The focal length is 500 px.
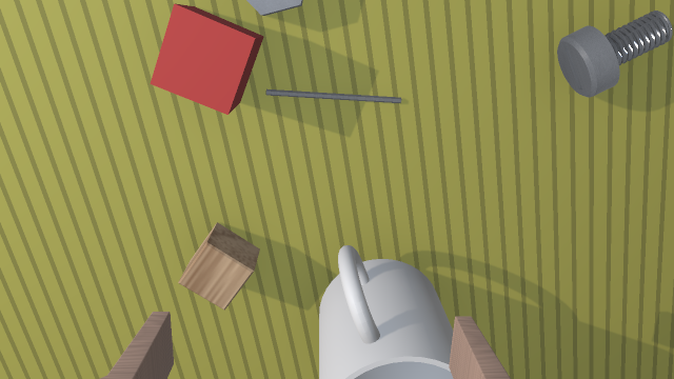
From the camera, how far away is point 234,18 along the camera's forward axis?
288 mm

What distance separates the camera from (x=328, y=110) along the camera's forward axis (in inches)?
12.09

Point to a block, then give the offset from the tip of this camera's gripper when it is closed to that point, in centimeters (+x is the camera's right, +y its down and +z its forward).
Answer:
[220, 266], offset (-6.3, -0.4, 13.2)

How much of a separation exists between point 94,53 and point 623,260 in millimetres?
372

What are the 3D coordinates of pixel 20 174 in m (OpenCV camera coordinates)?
(-0.200, -0.010, 0.313)

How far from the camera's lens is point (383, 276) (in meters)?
0.317

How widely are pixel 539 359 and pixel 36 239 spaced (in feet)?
1.201

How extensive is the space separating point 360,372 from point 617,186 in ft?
0.709

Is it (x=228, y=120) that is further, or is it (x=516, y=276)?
(x=516, y=276)

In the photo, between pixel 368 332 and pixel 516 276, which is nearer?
pixel 368 332

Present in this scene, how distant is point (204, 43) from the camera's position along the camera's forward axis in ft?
0.826

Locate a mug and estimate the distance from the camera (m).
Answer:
(395, 317), 0.273 m

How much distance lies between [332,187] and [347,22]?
0.103 meters

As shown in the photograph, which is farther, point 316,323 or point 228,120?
point 316,323

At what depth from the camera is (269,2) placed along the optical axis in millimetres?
267

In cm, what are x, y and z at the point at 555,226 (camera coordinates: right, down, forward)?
(14.9, 2.5, 33.8)

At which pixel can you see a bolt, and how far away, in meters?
(599, 55), 0.266 meters

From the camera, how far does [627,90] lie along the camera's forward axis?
0.310 metres

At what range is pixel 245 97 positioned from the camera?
0.303m

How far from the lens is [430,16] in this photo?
0.292 m
